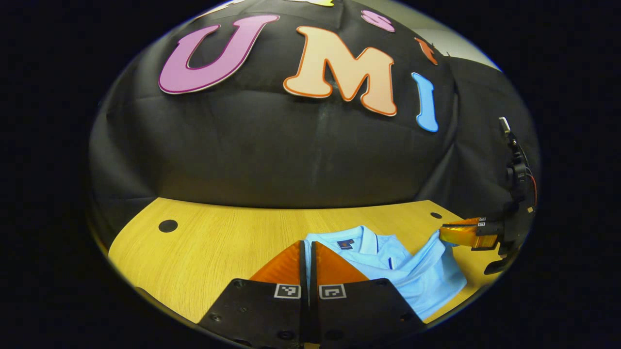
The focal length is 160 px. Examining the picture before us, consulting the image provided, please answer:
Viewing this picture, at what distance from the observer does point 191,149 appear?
289 mm

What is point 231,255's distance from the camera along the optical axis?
0.733 ft

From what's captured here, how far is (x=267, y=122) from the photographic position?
314 millimetres

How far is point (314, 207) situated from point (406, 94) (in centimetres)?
51.0

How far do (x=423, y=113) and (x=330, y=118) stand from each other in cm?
36.5

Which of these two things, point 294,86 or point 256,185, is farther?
point 256,185

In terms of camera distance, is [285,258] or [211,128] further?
[211,128]

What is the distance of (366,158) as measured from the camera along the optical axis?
410 mm

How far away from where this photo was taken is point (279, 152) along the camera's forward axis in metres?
0.350

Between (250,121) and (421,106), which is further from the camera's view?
(421,106)

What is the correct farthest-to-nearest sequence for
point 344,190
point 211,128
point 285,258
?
point 344,190 → point 211,128 → point 285,258

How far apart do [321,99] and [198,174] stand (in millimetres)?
368

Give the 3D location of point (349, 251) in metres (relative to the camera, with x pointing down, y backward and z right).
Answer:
(0.160, -0.258, 0.076)

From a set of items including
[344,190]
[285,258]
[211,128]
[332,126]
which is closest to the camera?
[285,258]

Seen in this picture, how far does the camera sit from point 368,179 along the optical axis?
0.438 m

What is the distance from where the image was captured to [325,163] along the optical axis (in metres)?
0.388

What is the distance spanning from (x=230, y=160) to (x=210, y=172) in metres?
0.066

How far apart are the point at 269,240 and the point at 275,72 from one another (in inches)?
16.32

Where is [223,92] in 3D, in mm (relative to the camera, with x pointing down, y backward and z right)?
(-214, -255, -191)

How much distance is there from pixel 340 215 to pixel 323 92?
36.5 cm

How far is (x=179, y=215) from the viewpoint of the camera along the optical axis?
0.281 meters

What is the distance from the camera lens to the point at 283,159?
359mm

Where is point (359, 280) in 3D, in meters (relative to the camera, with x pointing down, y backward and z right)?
(0.072, -0.073, 0.031)
